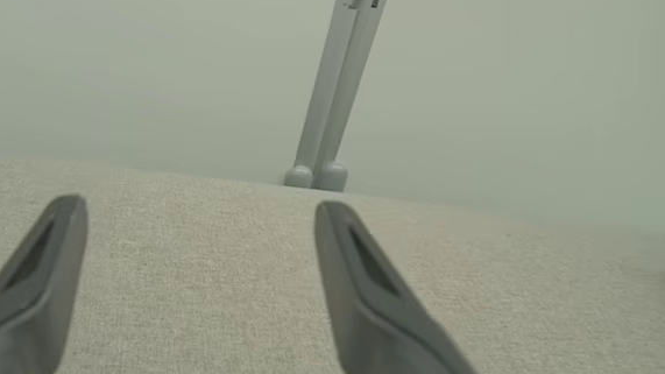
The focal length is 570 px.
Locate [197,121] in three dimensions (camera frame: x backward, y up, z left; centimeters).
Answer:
(-72.6, 8.6, 17.3)

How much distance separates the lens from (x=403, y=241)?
0.438 metres

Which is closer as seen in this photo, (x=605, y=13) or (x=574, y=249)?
(x=574, y=249)

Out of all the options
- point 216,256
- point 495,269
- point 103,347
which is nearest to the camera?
point 103,347

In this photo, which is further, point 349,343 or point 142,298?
point 142,298

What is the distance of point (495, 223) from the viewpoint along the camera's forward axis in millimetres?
520

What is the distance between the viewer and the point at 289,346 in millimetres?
298

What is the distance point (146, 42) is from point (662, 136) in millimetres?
766

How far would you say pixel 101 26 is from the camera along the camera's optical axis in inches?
24.74

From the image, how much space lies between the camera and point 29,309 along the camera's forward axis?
6.8cm

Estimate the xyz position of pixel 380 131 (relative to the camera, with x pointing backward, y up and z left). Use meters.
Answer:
(-0.824, 0.078, -0.061)

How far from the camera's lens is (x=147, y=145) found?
718 mm

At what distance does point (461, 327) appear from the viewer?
35.7 centimetres

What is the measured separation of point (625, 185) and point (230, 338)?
864mm

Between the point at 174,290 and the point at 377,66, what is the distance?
1.748ft

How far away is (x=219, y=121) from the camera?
73.5 cm

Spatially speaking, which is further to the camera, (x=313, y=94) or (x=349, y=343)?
(x=313, y=94)

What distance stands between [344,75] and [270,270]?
0.458 meters

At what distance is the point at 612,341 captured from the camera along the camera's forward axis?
0.392 m

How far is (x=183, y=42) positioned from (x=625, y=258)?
490 mm

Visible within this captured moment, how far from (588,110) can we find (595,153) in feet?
0.254

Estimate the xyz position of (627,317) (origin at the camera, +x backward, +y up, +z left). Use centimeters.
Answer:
(-42.5, -8.5, -18.6)

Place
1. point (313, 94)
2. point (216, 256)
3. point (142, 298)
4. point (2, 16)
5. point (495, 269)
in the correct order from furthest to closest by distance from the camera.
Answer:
point (313, 94) > point (2, 16) > point (495, 269) > point (216, 256) > point (142, 298)
